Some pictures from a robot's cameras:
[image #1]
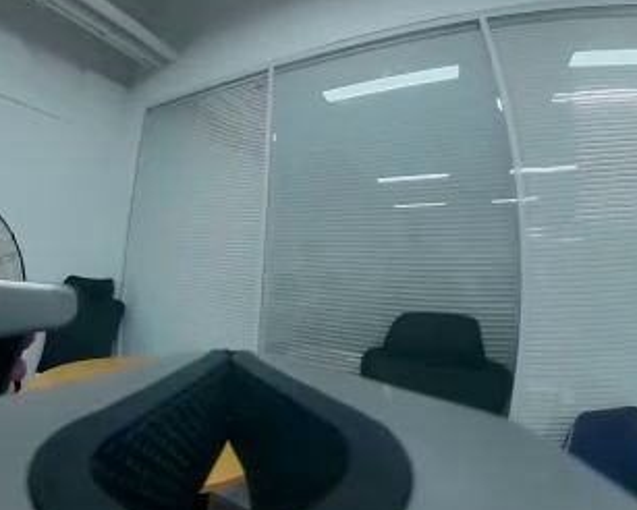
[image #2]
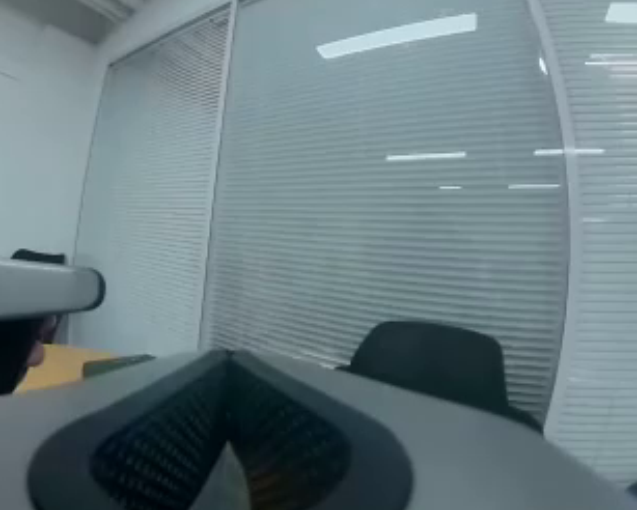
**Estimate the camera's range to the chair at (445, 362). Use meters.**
About 0.69 m.

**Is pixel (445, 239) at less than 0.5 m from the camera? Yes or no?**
No.

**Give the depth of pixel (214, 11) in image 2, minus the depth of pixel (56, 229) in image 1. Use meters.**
-0.40 m.

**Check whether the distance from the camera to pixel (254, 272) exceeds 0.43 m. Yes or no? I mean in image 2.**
Yes.

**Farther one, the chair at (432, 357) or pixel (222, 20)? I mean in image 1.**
Pixel (222, 20).

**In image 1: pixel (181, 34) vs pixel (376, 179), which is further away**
Pixel (181, 34).

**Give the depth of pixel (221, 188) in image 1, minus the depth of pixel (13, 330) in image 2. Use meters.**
1.49 m.

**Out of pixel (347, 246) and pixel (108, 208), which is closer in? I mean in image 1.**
Pixel (347, 246).

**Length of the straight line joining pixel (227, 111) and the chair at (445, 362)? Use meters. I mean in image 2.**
About 1.07 m.

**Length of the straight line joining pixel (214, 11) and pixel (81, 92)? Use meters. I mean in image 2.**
About 1.17 m.

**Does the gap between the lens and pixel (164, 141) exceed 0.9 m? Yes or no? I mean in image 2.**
Yes.

